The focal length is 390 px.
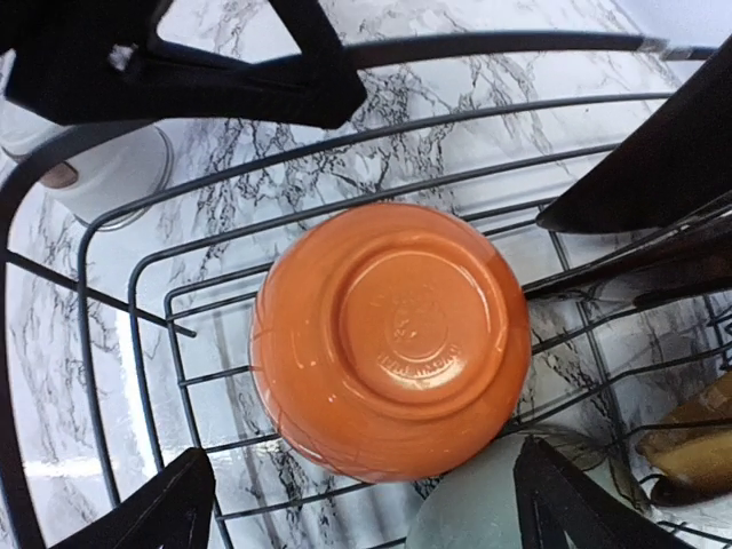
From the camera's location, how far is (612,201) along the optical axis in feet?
0.42

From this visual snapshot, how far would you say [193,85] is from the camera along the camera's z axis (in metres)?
0.08

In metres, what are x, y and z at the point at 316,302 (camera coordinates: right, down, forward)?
(-0.012, 0.009, 0.112)

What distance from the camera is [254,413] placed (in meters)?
0.17

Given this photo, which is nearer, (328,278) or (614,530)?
(614,530)

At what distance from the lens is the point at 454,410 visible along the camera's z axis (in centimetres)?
10.6

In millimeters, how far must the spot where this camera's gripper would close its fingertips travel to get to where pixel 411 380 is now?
28

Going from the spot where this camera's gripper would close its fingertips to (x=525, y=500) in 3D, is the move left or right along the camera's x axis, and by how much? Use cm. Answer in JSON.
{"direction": "right", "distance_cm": 4.2}

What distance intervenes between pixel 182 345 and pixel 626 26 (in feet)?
1.49

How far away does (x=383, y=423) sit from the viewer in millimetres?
106

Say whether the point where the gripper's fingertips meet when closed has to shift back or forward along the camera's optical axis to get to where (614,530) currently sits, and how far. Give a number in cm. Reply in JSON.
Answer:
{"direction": "back", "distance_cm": 4.4}

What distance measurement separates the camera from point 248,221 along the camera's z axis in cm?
20.1

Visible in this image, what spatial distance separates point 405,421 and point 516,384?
4.1 centimetres

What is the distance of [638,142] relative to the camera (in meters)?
0.10

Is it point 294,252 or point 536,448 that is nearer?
point 536,448

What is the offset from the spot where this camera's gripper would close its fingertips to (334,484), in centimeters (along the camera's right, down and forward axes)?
(-1.3, 4.7, 6.9)

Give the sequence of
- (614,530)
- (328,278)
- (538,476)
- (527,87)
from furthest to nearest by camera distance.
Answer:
(527,87) > (328,278) > (538,476) > (614,530)

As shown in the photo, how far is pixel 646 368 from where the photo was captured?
178 millimetres

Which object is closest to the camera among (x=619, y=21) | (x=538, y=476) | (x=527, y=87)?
(x=538, y=476)

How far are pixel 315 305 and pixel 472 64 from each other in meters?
0.22

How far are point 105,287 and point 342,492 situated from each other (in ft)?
0.54

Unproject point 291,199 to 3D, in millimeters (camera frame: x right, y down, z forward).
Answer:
(-35, -38, 205)

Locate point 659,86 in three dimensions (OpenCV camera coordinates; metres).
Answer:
(0.263, -0.161, 0.246)

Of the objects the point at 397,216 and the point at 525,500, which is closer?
the point at 525,500

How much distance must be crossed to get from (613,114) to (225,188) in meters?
0.27

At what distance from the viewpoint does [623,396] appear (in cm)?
17.4

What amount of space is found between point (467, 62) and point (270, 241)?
0.18m
